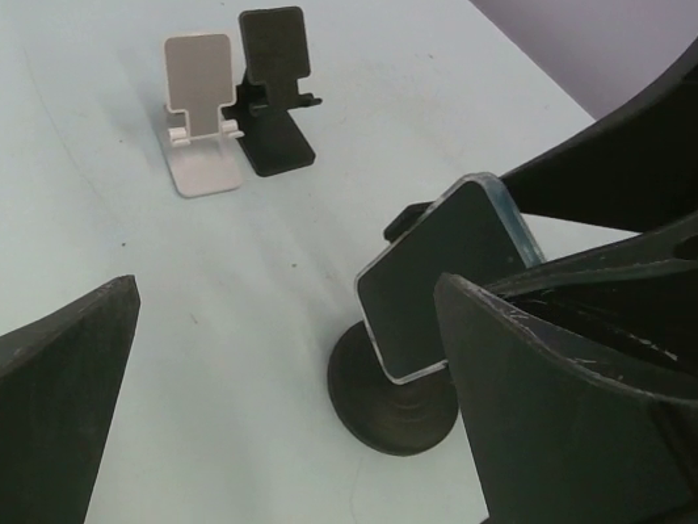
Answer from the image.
Q: Suppose the image is mirrored so that its top and bottom trade places. Is the white folding stand located at column 198, row 59 then on the right or left side?
A: left
Q: To move the white folding stand located at column 198, row 59 to the centre of the picture, should it be slid right or left?
A: right
